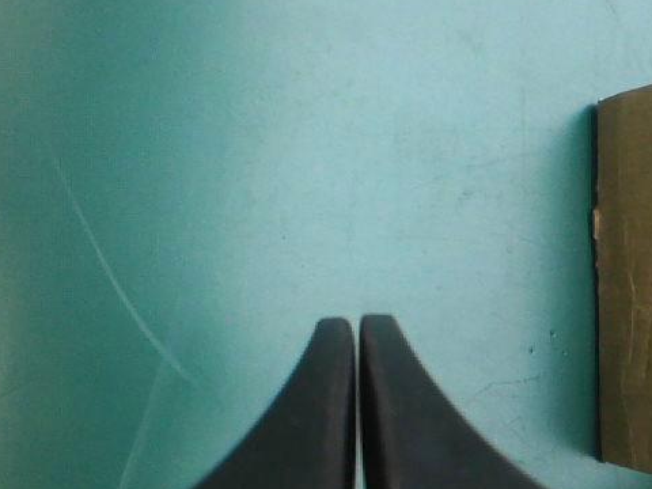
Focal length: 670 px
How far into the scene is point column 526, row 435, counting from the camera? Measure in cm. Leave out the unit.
32

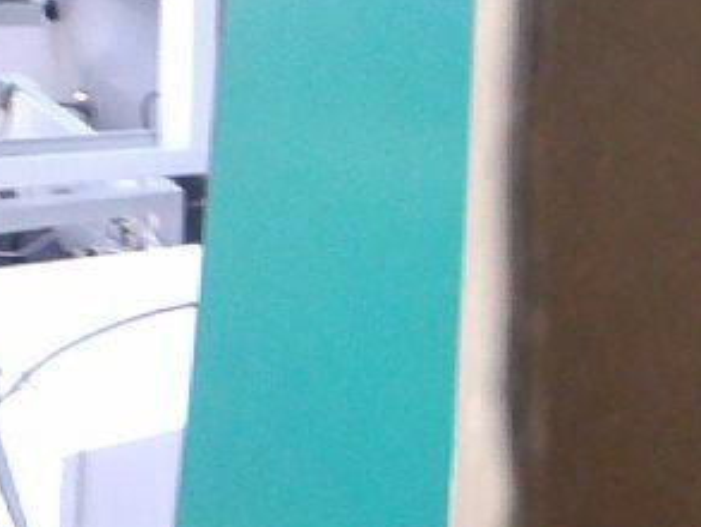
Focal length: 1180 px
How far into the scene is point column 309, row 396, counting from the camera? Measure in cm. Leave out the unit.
50

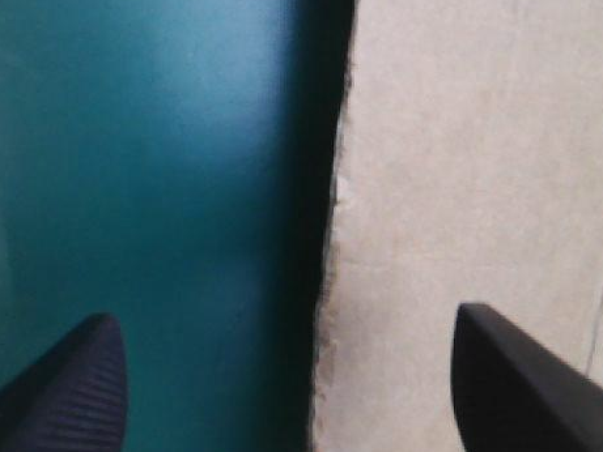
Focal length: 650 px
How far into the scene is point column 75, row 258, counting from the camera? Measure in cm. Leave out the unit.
16

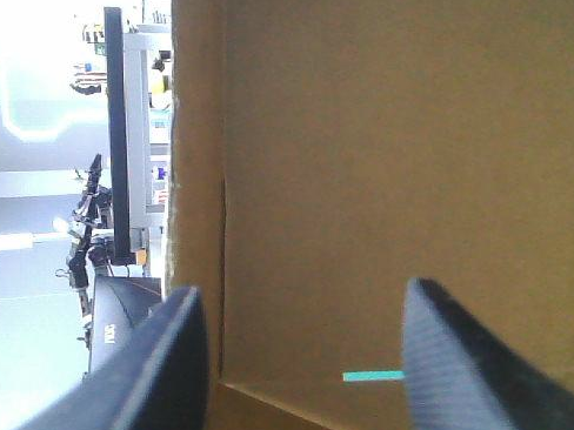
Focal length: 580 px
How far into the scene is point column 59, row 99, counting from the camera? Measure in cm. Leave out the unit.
460

